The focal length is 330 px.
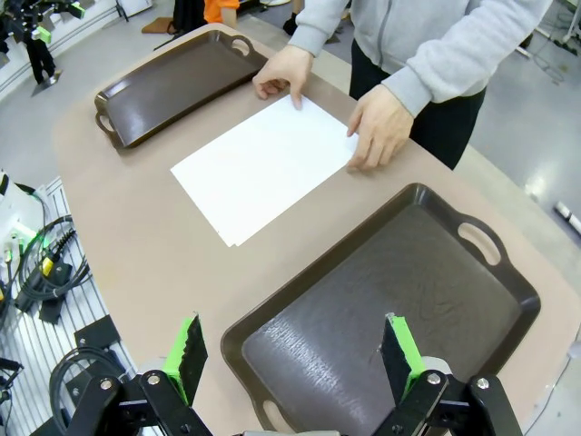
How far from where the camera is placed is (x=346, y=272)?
0.45 m

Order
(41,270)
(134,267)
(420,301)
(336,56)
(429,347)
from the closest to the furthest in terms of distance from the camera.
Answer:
(429,347) < (420,301) < (134,267) < (41,270) < (336,56)

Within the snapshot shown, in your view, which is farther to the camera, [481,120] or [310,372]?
[481,120]

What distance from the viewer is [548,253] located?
4.379 ft

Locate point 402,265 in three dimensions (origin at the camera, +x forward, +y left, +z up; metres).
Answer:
(0.449, -0.159, -0.056)

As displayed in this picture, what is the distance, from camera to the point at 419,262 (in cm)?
45.0

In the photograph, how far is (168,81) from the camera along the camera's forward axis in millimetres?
712

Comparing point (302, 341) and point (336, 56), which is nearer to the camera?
point (302, 341)

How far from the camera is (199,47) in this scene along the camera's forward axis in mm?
781

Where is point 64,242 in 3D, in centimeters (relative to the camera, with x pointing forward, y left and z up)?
(67.2, 56.2, -4.0)

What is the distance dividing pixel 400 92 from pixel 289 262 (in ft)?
1.01

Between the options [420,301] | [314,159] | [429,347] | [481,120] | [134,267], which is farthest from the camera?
[481,120]

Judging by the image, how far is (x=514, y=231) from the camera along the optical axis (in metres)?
0.46

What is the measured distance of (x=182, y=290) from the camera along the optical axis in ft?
1.52

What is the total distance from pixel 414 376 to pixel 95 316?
2.275 feet

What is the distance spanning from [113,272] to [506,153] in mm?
2052

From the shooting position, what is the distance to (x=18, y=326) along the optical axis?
1.907 feet

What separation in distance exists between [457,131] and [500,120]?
152.8 centimetres

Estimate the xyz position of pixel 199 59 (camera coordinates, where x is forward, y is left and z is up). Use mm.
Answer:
(747, 238, 431)

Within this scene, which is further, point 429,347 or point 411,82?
point 411,82

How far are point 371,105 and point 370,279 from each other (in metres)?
0.26

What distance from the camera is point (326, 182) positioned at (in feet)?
1.75

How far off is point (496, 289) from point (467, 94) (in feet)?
1.47
